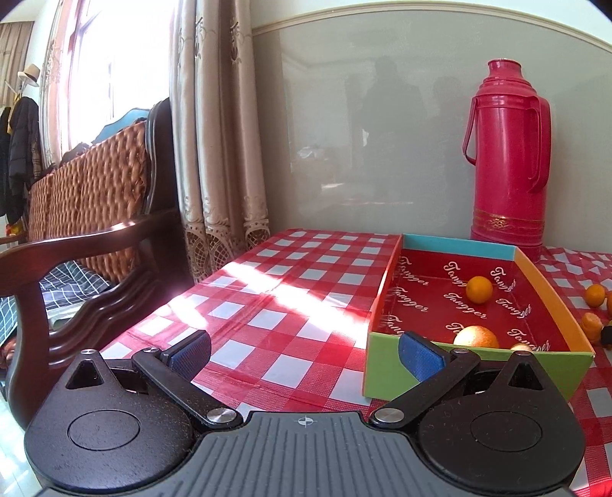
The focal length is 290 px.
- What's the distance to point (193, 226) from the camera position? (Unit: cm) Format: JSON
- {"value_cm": 61.9}
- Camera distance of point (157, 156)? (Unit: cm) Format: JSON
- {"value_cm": 63.9}
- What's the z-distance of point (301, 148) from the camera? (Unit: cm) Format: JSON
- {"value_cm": 63.8}
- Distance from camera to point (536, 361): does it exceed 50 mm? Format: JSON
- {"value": true}
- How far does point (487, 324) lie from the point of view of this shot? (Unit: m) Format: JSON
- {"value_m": 0.250}
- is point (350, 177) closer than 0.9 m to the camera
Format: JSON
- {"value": true}
